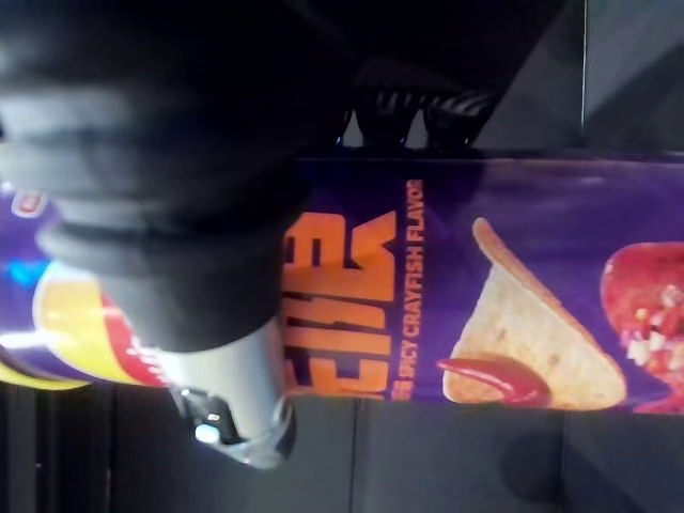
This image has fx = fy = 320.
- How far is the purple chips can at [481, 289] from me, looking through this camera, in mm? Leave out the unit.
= 75
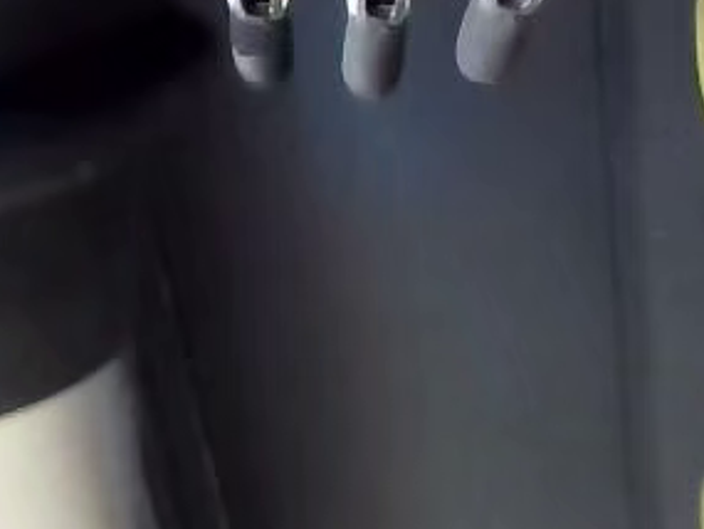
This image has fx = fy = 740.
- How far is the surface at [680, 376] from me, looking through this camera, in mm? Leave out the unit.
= 409
